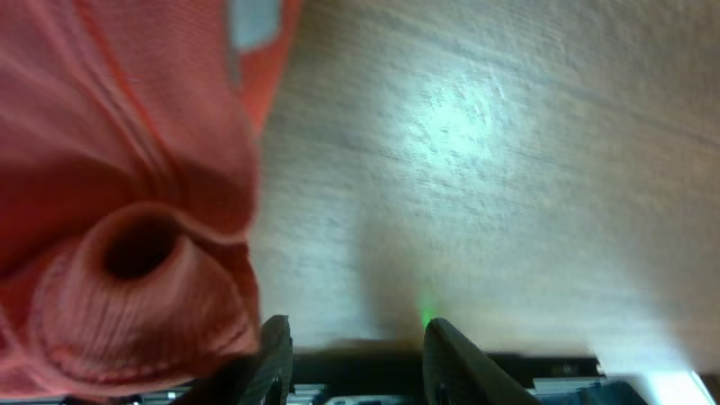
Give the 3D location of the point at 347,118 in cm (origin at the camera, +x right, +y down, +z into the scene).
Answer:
(-0.3, -2.5, 11.3)

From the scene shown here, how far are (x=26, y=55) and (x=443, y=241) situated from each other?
0.156 meters

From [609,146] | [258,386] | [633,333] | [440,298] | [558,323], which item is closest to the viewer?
[258,386]

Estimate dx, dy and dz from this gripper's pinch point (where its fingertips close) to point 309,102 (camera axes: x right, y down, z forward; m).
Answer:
(-0.014, -0.064, 0.012)

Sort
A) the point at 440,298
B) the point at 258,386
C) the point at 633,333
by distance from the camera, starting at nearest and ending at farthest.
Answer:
the point at 258,386 < the point at 440,298 < the point at 633,333

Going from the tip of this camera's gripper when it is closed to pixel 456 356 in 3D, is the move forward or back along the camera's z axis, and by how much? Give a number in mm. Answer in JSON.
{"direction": "back", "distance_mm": 24}

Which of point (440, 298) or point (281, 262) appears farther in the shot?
point (440, 298)

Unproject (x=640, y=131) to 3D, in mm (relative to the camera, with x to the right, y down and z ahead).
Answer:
(103, -25, 131)

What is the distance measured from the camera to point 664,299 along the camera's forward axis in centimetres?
26.8

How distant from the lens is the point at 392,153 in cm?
12.6

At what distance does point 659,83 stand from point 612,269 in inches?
5.52

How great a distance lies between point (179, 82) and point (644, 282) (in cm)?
29.0

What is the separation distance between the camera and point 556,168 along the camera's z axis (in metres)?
0.141

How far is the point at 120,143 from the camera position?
0.097m

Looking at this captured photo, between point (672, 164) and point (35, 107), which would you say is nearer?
point (35, 107)

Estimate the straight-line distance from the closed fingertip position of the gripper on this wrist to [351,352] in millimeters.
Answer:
203

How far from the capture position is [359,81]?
0.340 ft

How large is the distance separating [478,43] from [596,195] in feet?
0.332

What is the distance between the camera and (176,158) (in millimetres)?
100

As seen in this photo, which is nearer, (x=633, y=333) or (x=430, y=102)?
(x=430, y=102)

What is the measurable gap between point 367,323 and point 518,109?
0.556 feet

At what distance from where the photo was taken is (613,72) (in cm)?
11.0

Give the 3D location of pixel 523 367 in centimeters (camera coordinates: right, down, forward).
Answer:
(16.1, 16.0, 35.0)

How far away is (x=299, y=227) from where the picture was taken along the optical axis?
0.152 m

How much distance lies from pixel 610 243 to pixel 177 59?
214 millimetres

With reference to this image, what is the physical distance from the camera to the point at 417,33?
3.72 inches

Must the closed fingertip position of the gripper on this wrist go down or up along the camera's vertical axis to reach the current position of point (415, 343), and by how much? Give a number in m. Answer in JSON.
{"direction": "down", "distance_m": 0.075}
